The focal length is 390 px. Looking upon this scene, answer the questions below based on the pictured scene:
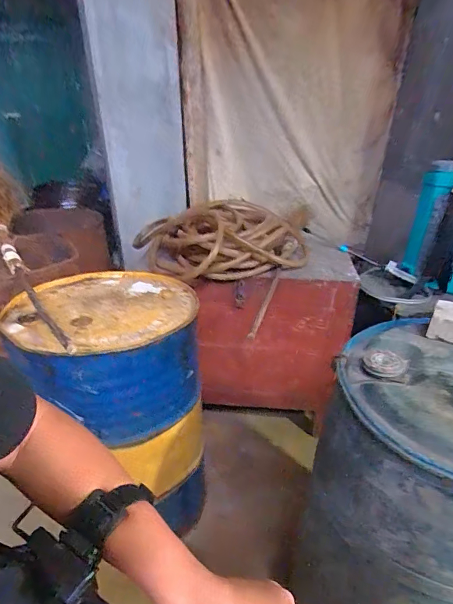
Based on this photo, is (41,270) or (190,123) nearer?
(41,270)

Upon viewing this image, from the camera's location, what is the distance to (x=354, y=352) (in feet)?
2.894

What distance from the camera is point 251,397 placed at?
6.008 ft

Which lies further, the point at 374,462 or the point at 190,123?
the point at 190,123

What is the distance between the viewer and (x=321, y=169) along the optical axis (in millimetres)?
2413

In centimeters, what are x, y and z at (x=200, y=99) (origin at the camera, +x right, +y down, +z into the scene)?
(-12.6, -92.4, 217.7)

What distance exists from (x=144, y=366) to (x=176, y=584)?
755 millimetres

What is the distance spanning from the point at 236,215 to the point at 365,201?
3.408 ft

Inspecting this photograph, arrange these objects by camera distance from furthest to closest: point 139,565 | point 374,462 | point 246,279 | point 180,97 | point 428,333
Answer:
point 180,97
point 246,279
point 428,333
point 374,462
point 139,565

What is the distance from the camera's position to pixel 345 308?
159.3 centimetres

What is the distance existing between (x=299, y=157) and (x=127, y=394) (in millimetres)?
1790

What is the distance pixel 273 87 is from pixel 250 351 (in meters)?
1.338

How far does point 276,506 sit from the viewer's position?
1457mm

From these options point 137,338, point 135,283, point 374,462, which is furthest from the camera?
point 135,283

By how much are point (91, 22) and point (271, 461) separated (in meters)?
2.145

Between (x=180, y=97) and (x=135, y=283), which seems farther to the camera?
(x=180, y=97)

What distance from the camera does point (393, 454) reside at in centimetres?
63.4

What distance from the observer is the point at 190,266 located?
5.412 ft

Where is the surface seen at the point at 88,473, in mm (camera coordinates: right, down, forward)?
(-123, 153, 325)

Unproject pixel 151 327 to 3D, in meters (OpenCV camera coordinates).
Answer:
(-0.206, 0.081, 1.092)

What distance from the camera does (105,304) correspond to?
47.87 inches

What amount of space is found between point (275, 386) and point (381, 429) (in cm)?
113.7

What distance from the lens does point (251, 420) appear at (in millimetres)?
2012
